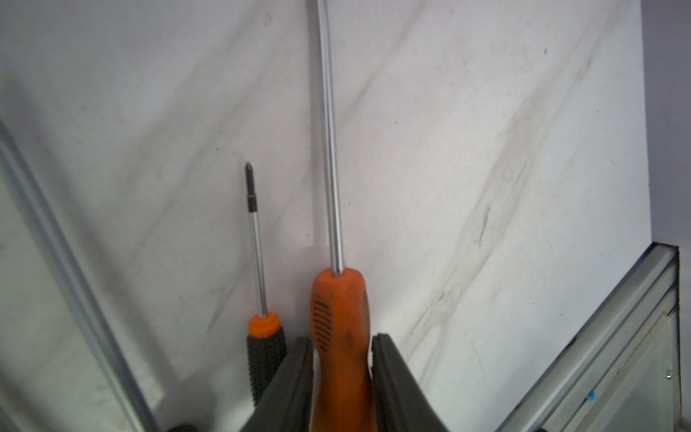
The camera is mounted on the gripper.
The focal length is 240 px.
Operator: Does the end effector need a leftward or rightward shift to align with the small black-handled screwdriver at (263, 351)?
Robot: left
